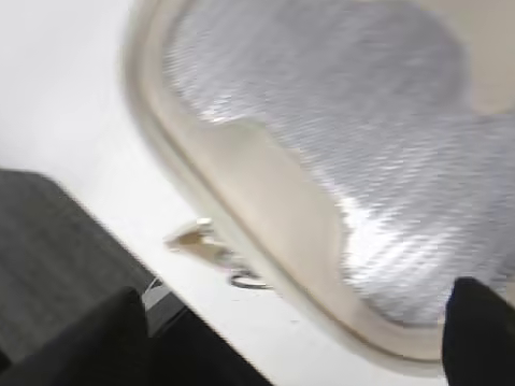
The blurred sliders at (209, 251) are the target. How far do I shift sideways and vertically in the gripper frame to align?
4.8 centimetres to the left, then 7.3 centimetres down
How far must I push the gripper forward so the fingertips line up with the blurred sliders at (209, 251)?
~17.3 centimetres
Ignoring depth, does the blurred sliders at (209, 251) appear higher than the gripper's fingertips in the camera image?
yes
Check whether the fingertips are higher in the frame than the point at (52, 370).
yes
